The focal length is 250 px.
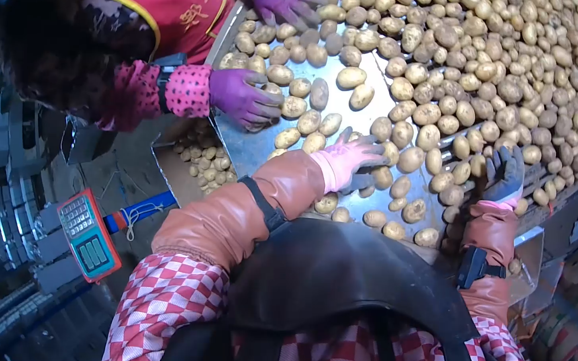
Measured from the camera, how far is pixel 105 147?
1834 millimetres

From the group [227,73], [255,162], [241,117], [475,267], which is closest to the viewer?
[475,267]

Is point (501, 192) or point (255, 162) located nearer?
point (501, 192)

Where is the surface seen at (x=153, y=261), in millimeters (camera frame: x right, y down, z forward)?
(-162, 94, 244)

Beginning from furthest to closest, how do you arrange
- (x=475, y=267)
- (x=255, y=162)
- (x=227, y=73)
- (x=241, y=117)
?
(x=255, y=162)
(x=241, y=117)
(x=227, y=73)
(x=475, y=267)

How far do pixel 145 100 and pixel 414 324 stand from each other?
1.644 feet

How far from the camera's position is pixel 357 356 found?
0.123m

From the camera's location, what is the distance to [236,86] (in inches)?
16.70

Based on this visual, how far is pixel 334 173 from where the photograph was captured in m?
0.410

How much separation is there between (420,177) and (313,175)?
29.0 centimetres

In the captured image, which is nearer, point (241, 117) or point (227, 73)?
point (227, 73)

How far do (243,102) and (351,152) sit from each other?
22.0 centimetres

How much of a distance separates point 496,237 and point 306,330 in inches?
14.21

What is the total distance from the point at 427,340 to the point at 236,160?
21.55 inches

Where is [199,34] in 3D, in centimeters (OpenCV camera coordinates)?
(-22.0, -32.8, 46.5)

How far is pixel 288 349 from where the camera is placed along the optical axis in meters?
0.144

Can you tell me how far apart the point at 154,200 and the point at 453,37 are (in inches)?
42.17

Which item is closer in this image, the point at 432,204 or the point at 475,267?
the point at 475,267

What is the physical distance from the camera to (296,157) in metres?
0.407

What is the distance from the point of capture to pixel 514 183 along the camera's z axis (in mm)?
301

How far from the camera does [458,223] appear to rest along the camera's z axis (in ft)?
1.516

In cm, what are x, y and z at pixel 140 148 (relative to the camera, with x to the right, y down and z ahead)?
(-117.9, -23.9, 166.2)

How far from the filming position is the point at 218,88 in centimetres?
42.2
